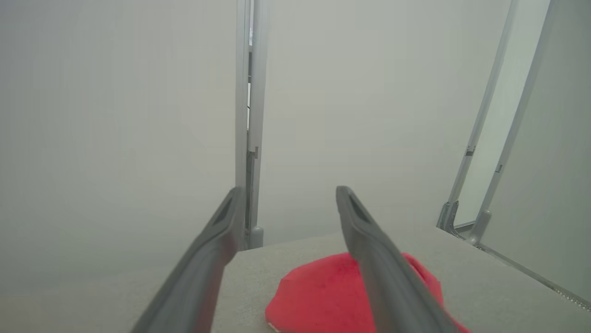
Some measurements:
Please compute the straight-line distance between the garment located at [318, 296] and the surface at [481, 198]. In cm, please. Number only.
114.8
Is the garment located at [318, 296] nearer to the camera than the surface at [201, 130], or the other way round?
garment located at [318, 296]
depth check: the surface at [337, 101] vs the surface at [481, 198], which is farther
surface at [481, 198]
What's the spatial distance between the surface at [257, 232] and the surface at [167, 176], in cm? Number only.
30.4
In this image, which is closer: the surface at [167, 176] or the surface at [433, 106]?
surface at [167, 176]
